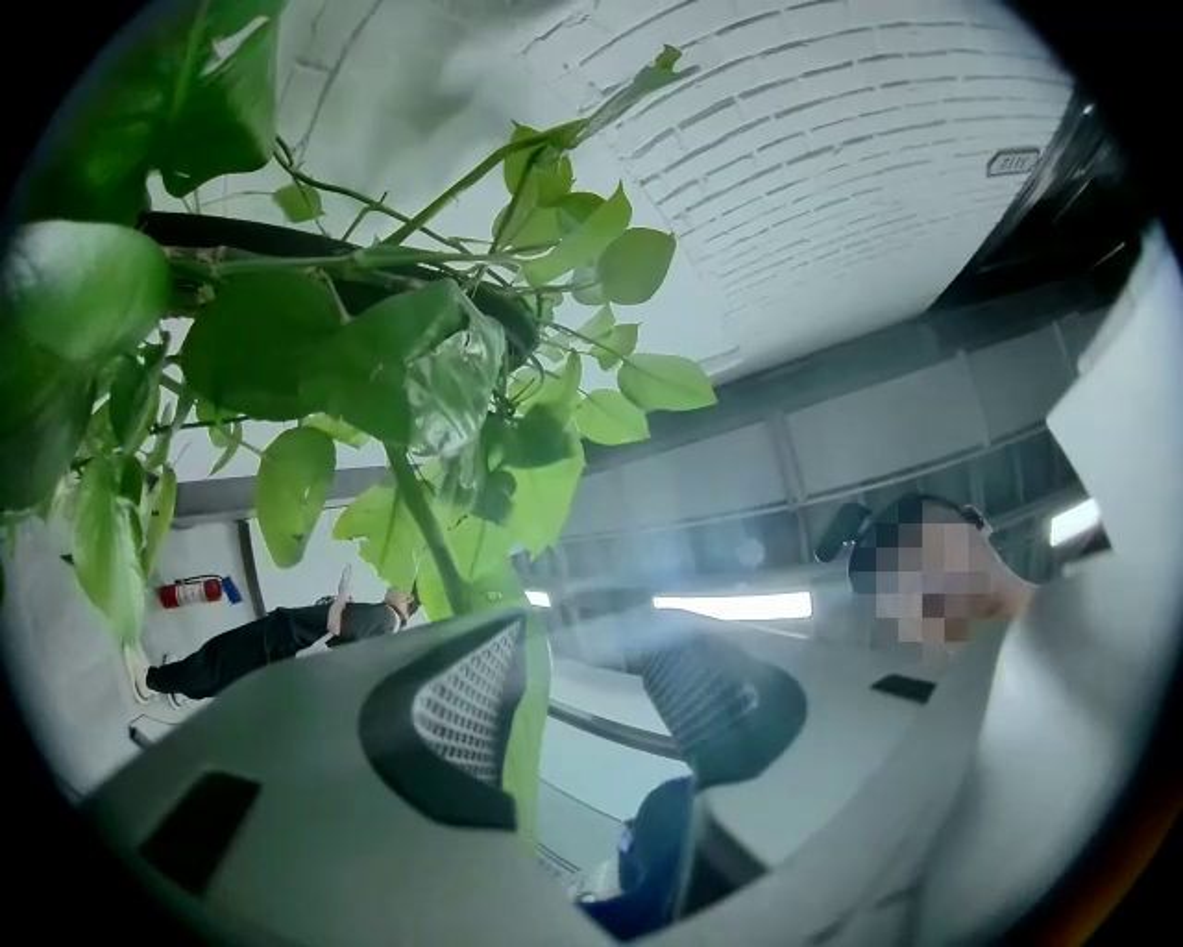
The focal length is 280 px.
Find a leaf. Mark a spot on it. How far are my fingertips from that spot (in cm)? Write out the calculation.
Where the fingertips would meet: pixel (607, 599), depth ≈ 11.0 cm
Leaf: pixel (658, 383), depth ≈ 42.8 cm
Forward = object depth − fingertip depth = 42.8 − 11.0 = 31.8 cm
Right of the fingertips ≈ 10.5 cm
Down from the fingertips ≈ -19.3 cm
Total distance = √(forward² + right² + down²) = √(31.8² + 10.5² + (-19.3)²) = 38.7 cm
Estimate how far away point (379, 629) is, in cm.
112.4
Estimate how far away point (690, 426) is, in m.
2.243
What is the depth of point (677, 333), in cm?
109.7
